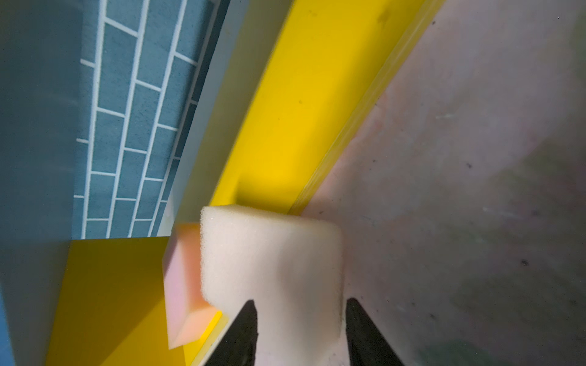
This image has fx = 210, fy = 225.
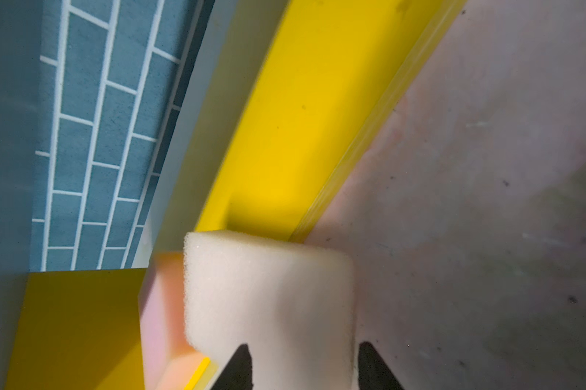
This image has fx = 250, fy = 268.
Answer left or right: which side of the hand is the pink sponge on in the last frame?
left
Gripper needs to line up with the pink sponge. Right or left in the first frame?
left
